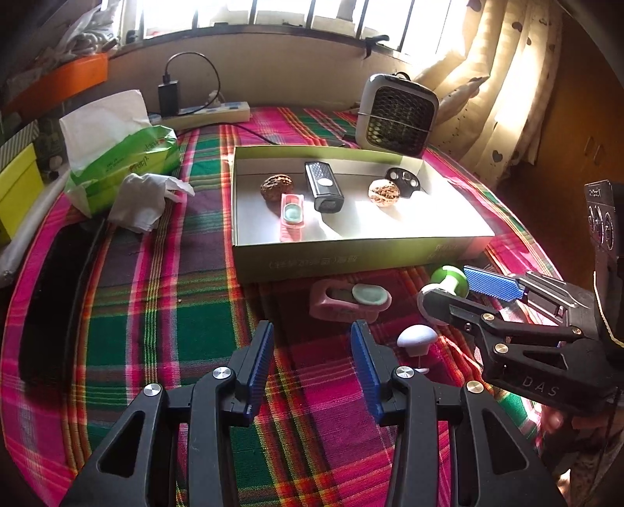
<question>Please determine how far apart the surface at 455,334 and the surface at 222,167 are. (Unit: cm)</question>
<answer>About 28.3 centimeters.</answer>
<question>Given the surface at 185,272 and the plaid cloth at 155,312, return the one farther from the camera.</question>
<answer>The surface at 185,272.</answer>
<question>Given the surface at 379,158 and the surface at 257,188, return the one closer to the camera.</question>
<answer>The surface at 257,188.</answer>
